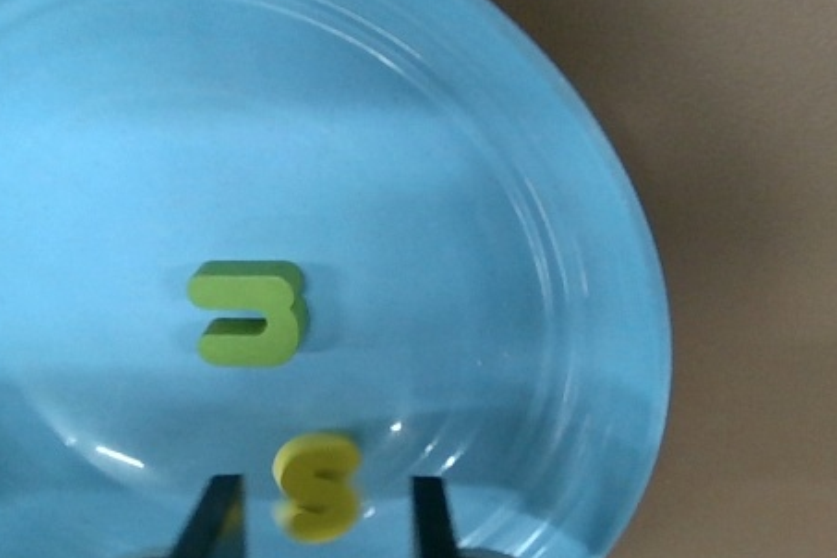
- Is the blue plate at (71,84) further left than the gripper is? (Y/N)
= Y
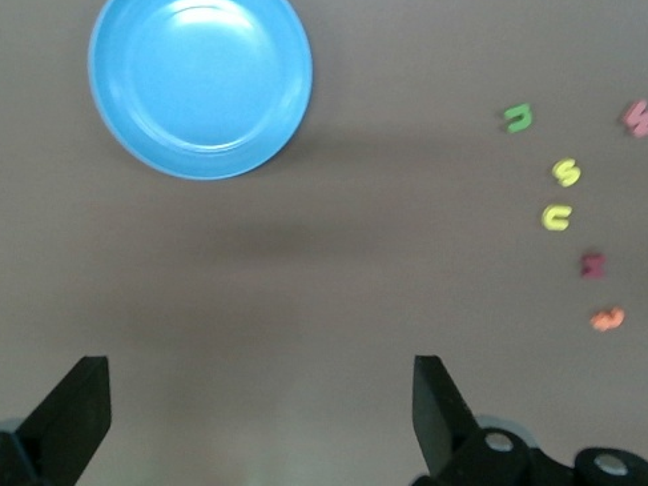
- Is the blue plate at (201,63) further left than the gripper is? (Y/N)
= Y
